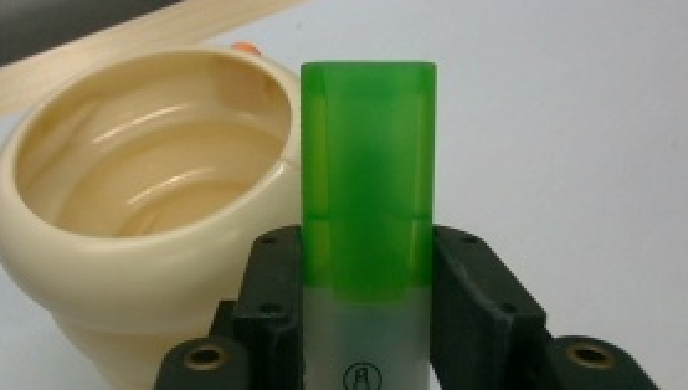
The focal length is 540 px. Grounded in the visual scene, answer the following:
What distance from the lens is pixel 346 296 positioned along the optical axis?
0.090 meters

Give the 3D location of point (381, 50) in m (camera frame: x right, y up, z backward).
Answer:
(0.023, 0.091, -0.352)

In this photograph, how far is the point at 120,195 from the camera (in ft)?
0.662

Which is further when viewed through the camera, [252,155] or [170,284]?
[252,155]

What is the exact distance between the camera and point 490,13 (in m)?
0.382

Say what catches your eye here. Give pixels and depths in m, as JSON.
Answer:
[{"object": "green-capped highlighter", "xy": [368, 259], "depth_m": 0.090}]

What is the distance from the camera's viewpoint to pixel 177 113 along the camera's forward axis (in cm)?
19.9

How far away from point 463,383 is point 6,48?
78.14 inches

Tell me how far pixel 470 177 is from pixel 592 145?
0.234 ft

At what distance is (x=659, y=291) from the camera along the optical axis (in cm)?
23.0

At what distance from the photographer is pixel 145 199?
210 mm

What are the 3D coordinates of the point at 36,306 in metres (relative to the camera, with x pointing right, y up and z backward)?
(-0.135, -0.049, -0.226)

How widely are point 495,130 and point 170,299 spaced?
0.223 metres

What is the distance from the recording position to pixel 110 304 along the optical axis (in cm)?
12.6

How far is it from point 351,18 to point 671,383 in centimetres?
28.6

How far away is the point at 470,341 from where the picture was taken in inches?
3.08

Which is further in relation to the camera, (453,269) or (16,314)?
(16,314)

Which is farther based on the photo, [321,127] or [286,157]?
[286,157]
